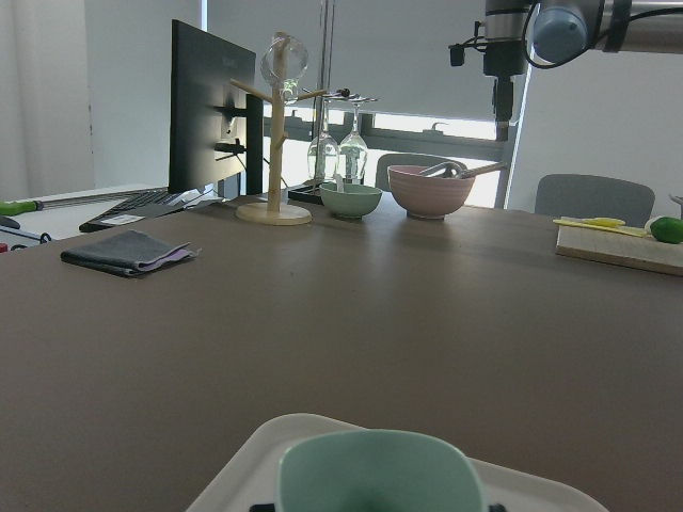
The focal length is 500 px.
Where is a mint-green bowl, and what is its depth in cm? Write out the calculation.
Pixel: (352, 203)
Opposite edges: (321, 198), (378, 203)
Apparent size = √((378 − 321)² + (203 − 198)²) = 57 px
Actual size ≈ 11.7 cm
Depth = focal length × actual size / apparent size = 500 × 11.7 / 57 = 102.6 cm
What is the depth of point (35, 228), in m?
1.124
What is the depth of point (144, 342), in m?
0.452
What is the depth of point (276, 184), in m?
0.976
